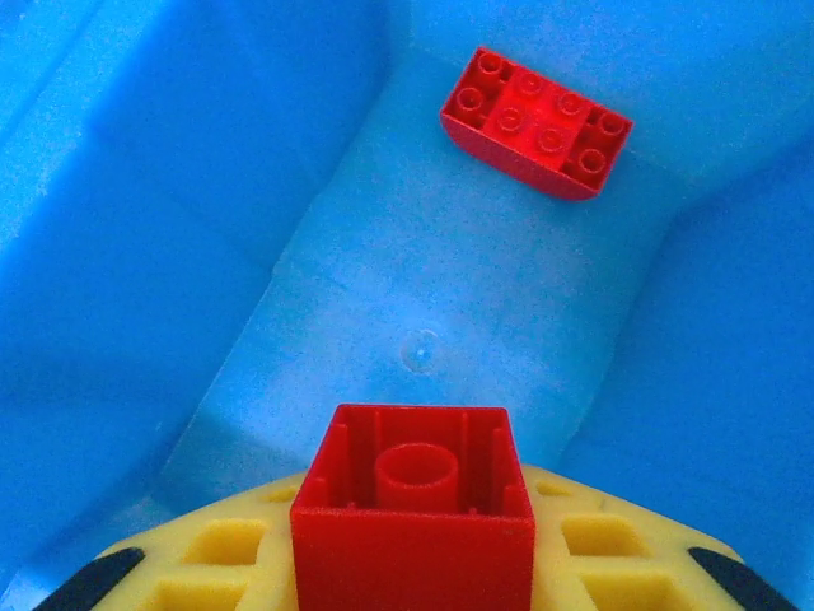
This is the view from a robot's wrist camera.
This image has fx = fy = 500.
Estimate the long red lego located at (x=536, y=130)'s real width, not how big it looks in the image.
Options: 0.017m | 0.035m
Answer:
0.035m
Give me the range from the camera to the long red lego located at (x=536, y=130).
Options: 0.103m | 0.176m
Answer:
0.176m
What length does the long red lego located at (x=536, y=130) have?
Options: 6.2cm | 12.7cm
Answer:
6.2cm
